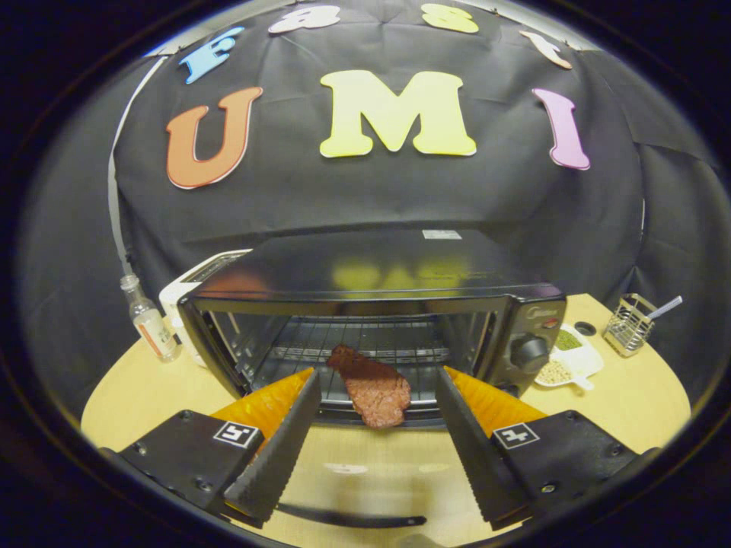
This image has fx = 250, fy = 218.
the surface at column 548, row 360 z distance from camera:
6 inches
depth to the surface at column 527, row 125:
16 inches
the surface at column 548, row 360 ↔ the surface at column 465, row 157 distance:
20 inches
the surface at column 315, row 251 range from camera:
11 inches
